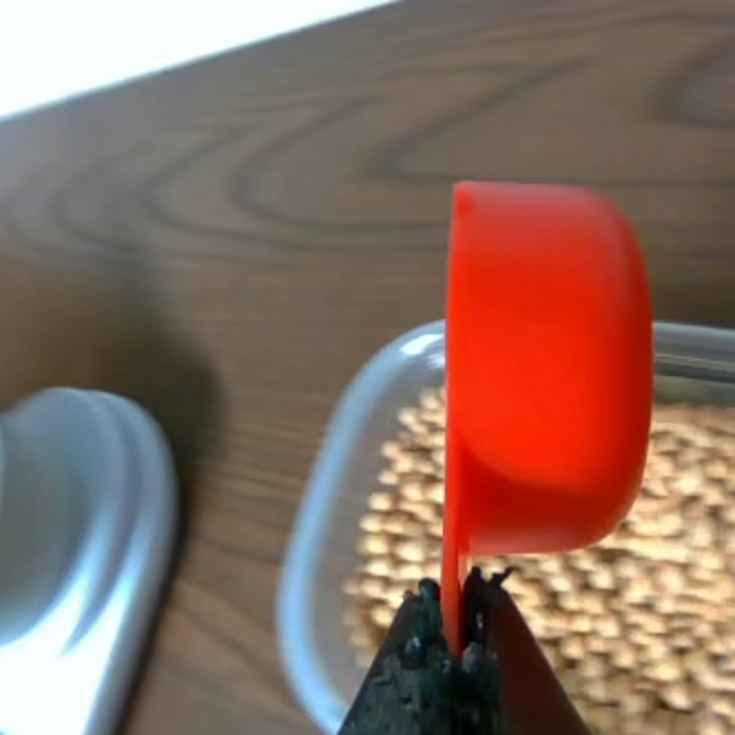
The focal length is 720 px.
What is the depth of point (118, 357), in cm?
41.5
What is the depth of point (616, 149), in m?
0.280
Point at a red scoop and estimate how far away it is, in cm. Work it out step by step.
Pixel: (547, 291)
Edge pixels: (449, 414), (648, 418)
Span in pixels = sqrt((648 - 449)**2 + (418 - 414)**2) = 199 px
Real span ~ 2.6 cm
Depth = focal length * real span / span in pixels = 720 * 2.6 / 199 = 9.4 cm
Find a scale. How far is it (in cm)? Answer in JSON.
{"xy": [7, 709], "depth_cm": 33.1}
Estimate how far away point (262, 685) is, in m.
0.285
